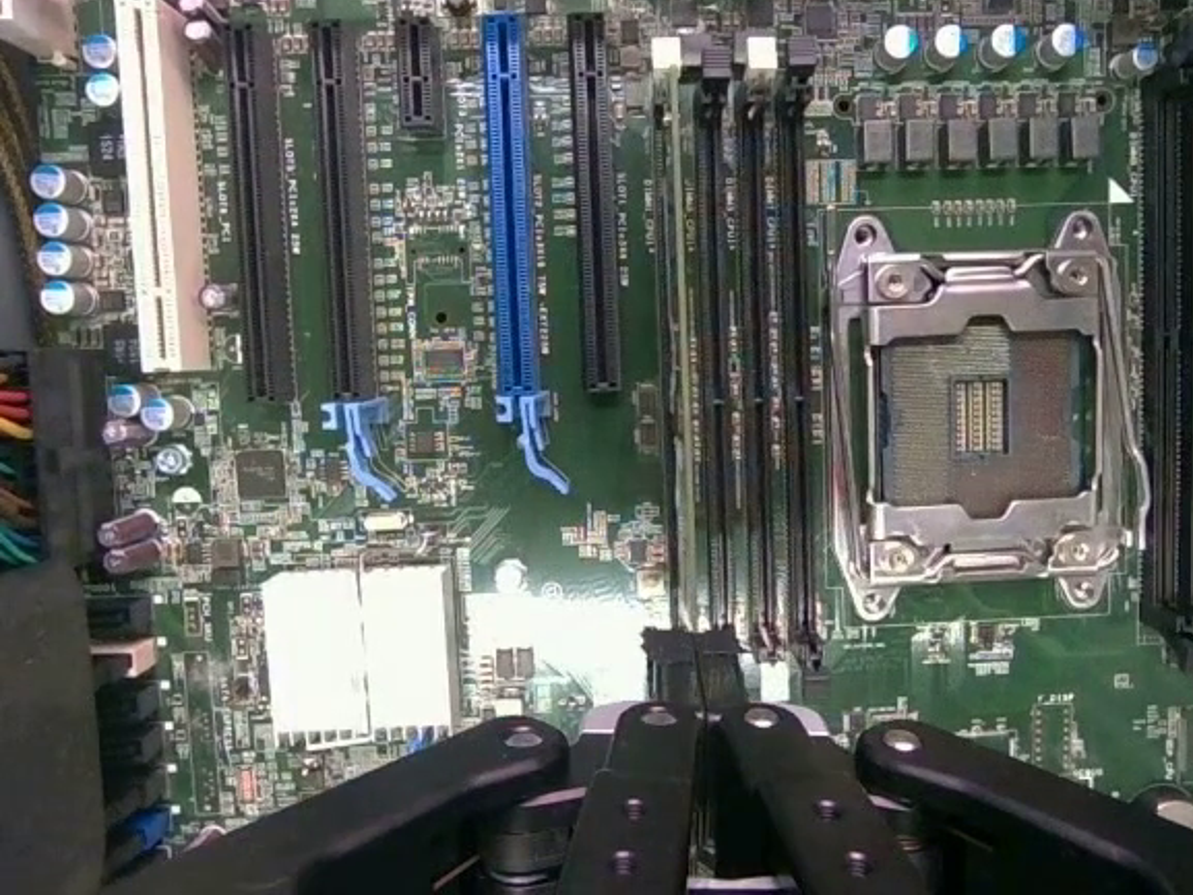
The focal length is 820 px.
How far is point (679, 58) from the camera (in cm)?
18.5
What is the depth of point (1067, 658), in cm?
21.5
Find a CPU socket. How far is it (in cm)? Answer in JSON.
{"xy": [981, 424], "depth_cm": 20.8}
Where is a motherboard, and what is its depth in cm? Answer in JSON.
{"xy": [811, 280], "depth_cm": 20.6}
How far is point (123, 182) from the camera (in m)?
0.199
